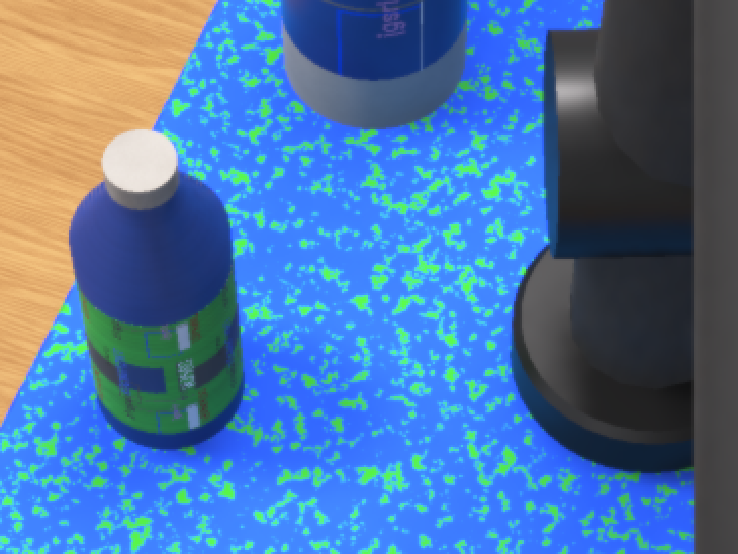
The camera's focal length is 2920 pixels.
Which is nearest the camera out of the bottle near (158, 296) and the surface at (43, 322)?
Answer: The bottle near (158, 296)
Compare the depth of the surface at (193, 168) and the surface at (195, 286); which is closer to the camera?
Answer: The surface at (195, 286)
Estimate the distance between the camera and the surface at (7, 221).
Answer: 2.42 m
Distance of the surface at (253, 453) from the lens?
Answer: 1.30 m
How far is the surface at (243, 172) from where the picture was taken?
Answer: 1.38 m
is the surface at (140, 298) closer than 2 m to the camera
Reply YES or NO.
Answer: YES
